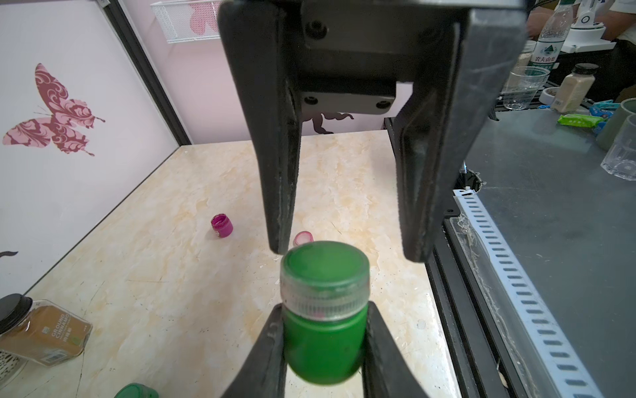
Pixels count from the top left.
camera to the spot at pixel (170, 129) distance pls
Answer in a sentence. In this image, the depth of the spot at pixel (170, 129) is roughly 782 mm.
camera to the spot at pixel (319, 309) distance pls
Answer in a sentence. In this image, the depth of the spot at pixel (319, 309) is roughly 71 mm.
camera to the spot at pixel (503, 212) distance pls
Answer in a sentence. In this image, the depth of the spot at pixel (503, 212) is roughly 401 mm.
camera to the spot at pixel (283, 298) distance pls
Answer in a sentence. In this image, the depth of the spot at pixel (283, 298) is roughly 81 mm.
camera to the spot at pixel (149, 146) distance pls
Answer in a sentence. In this image, the depth of the spot at pixel (149, 146) is roughly 704 mm.
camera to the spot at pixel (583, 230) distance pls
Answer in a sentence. In this image, the depth of the spot at pixel (583, 230) is roughly 356 mm.
